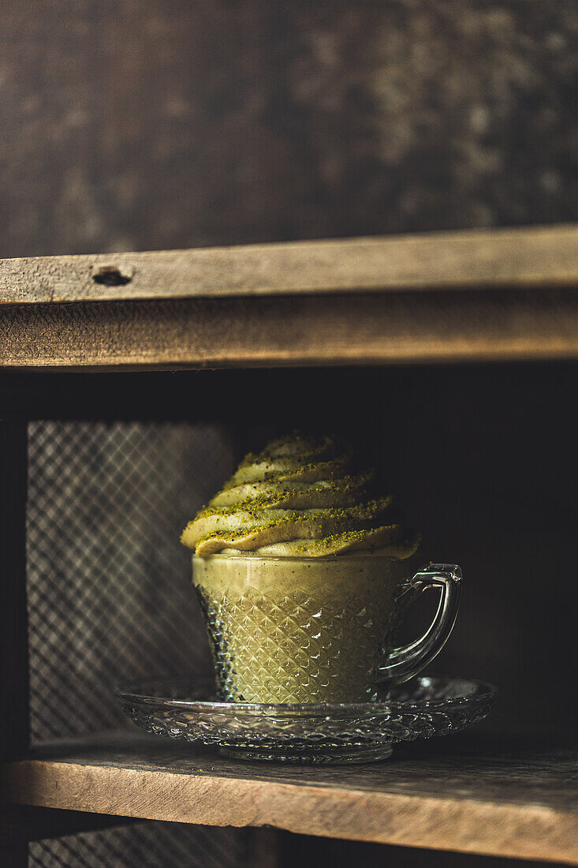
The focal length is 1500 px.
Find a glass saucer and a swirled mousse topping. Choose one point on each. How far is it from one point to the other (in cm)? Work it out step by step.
Glass saucer: pixel (307, 720), depth ≈ 55.6 cm
Swirled mousse topping: pixel (296, 506), depth ≈ 58.8 cm
Gap across the image ≈ 7.8 cm
Depth gap = 58.8 − 55.6 = 3.2 cm
Distance = √(gap across the image² + depth gap²) = √(7.8² + 3.2²) = 8.4 cm
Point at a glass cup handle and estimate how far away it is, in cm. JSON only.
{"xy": [436, 630], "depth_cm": 59.4}
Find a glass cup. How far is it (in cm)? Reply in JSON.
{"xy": [318, 624], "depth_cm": 57.8}
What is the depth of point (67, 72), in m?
0.858
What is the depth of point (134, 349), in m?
0.524
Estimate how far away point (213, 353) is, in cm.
51.1
